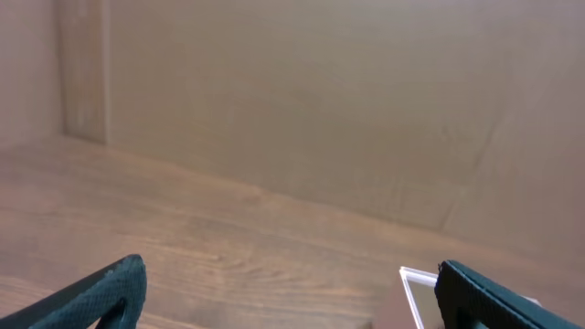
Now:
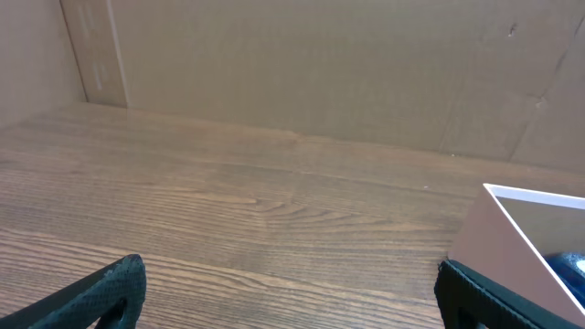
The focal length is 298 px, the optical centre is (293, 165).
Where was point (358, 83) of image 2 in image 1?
[320, 155]
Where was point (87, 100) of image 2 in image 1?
[65, 131]
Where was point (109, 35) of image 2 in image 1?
[101, 81]
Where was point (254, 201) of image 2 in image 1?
[216, 258]
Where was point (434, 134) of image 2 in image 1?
[379, 204]
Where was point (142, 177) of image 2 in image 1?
[115, 225]
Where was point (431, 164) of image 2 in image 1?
[374, 230]
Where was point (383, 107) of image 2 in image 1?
[339, 177]
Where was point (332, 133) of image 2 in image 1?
[293, 193]
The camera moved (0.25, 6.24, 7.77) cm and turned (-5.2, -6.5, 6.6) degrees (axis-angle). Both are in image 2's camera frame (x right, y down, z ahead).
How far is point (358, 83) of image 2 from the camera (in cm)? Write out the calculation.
Same point in image 1: (320, 155)
Lens distortion: small
Corrected for the turn = (320, 155) rotated by (5.2, 6.5, -6.6) degrees = (352, 122)
Parallax in y = 122 - 83 = 39 px
Pixels from centre = 122 - 165 = -43 px
Depth = (focal length * move down - pixels from centre * move ahead) / parallax = (298 * 6.24 - (-43) * 7.77) / 39 = (1859.52 - (-334.11)) / 39 = 2193.63 / 39 = 56.2 cm
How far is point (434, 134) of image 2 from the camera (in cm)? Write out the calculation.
Same point in image 1: (379, 204)
Lens distortion: small
Corrected for the turn = (379, 204) rotated by (5.2, 6.5, -6.6) degrees = (419, 165)
Parallax in y = 165 - 134 = 31 px
Pixels from centre = 165 - 165 = 0 px
Depth = (focal length * move down - pixels from centre * move ahead) / parallax = (298 * 6.24 - 0 * 7.77) / 31 = (1859.52 - 0) / 31 = 1859.52 / 31 = 60.0 cm
